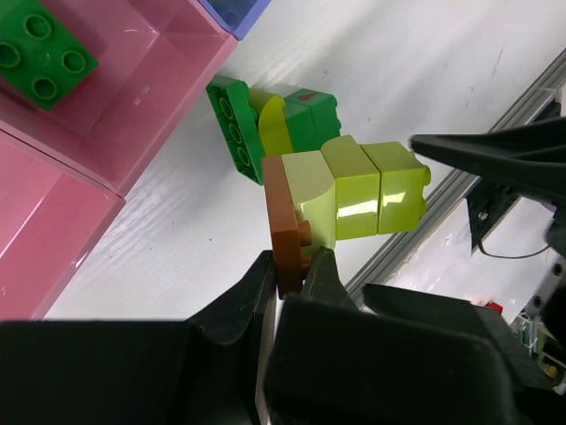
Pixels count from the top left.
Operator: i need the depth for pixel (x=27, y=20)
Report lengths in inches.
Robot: Depth: 5.7 in.
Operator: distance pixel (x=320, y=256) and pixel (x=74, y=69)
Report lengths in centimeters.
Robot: Around 13.1 cm, point to point.
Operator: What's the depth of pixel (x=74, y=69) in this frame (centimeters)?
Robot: About 15.9 cm from the camera.
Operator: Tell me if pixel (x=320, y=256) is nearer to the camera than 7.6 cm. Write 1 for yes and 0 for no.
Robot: 0
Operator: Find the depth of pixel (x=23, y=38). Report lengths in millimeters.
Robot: The camera is 146 mm from pixel (x=23, y=38).
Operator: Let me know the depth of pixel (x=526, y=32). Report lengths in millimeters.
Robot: Roughly 386 mm from the viewpoint.
